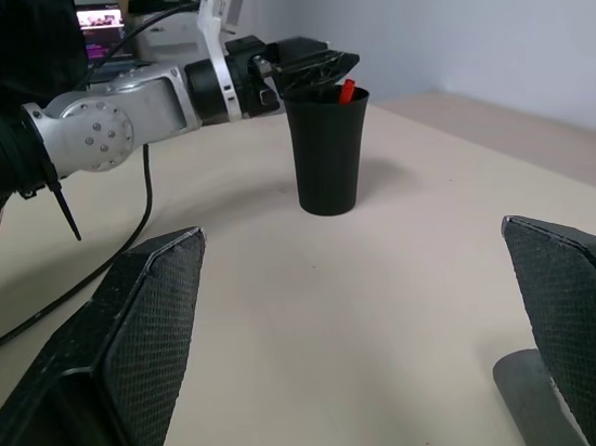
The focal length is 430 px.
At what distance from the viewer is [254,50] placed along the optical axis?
1.171ft

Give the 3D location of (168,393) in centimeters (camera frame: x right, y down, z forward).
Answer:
(-2.3, 3.0, 7.6)

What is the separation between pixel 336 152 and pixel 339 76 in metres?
0.067

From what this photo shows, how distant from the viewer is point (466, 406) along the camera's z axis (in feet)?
0.755

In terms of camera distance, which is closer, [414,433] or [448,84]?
[414,433]

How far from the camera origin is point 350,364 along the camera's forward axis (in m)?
0.261

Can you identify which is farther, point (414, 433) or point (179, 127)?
point (179, 127)

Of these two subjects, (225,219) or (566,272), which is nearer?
(566,272)

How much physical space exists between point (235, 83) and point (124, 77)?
88 mm

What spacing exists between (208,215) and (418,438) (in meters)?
0.297

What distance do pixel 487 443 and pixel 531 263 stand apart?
16.6 centimetres

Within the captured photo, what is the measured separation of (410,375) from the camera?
25.1 cm

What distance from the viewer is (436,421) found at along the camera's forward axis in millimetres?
224

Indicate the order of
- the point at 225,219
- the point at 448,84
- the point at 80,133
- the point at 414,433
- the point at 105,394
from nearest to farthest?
the point at 105,394 → the point at 414,433 → the point at 80,133 → the point at 225,219 → the point at 448,84

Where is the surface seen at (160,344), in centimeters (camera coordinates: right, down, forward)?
(-2.3, 2.0, 7.3)

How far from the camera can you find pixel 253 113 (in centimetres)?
37.4

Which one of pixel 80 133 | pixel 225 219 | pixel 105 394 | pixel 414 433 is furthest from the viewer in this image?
pixel 225 219

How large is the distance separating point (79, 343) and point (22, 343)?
0.974 ft

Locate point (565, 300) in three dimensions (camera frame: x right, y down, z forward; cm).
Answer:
(4.9, 1.4, 7.6)

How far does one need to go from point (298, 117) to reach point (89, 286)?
22.6 cm

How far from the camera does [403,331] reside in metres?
0.282

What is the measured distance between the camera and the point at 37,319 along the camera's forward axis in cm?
31.8

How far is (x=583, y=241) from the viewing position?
2.96 inches
